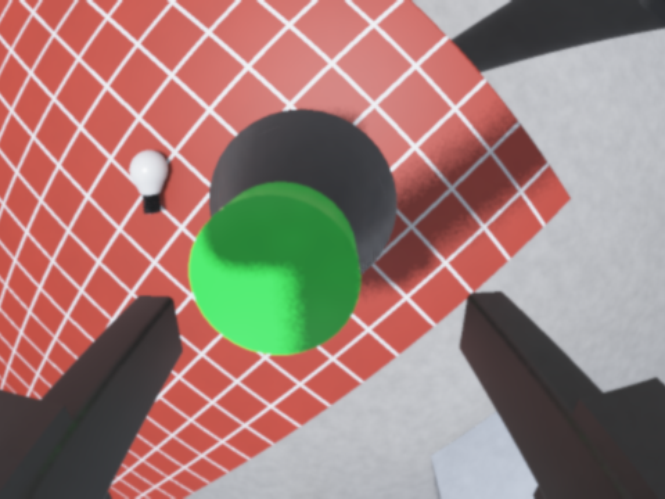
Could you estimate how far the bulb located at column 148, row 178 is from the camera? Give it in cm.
23 centimeters.

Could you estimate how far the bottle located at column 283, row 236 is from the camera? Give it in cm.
6 centimeters.

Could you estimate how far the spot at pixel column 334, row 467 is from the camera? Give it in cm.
161 centimeters.

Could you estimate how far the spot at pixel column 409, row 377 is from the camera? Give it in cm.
142 centimeters.

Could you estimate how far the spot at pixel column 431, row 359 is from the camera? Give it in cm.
140 centimeters.

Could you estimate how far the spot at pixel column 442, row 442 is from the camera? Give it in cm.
156 centimeters.

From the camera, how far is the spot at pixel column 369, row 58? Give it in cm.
23 centimeters.

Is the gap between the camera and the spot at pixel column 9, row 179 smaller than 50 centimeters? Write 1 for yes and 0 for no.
1

